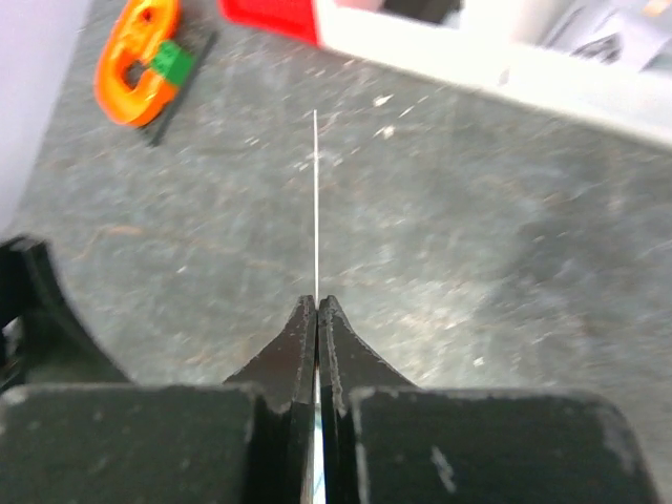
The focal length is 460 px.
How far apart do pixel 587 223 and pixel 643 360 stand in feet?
0.234

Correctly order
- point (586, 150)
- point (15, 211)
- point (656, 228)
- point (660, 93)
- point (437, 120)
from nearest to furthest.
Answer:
point (660, 93) → point (656, 228) → point (586, 150) → point (437, 120) → point (15, 211)

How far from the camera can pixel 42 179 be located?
586 mm

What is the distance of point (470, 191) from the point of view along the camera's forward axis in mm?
274

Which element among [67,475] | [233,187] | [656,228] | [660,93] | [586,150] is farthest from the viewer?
[233,187]

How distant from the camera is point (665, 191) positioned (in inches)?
8.75

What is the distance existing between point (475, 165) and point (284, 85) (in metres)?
0.180

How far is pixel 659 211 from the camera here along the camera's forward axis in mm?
222

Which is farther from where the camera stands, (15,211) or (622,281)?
(15,211)

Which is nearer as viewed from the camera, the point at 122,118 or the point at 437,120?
the point at 437,120

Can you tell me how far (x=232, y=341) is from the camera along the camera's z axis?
359mm

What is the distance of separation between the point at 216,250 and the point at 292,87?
14.9cm

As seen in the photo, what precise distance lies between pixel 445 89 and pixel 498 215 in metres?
0.091

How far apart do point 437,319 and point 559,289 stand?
0.068 m

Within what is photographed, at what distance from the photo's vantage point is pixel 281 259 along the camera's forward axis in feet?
1.130

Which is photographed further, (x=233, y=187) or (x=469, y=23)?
(x=233, y=187)

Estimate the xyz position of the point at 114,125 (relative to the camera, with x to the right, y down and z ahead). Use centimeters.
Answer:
(-25.1, -14.4, 50.7)

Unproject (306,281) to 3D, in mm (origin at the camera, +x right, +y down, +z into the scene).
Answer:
(-22, 22, 329)

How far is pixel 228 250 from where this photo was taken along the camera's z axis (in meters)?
0.376

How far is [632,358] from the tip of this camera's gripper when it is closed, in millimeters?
167

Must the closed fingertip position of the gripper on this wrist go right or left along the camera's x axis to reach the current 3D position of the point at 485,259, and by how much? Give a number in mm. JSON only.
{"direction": "right", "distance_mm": 92}

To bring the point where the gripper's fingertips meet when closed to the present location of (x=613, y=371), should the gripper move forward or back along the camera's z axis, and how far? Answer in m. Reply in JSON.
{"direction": "forward", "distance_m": 0.073}

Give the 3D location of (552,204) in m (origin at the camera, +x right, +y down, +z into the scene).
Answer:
(0.117, -0.026, 0.248)

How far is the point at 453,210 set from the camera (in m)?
0.278

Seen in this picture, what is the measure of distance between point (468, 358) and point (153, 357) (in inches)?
11.28

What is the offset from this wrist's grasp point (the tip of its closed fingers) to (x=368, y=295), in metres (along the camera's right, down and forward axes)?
(0.027, 0.011, 0.151)

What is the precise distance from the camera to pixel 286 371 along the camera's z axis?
0.278 ft
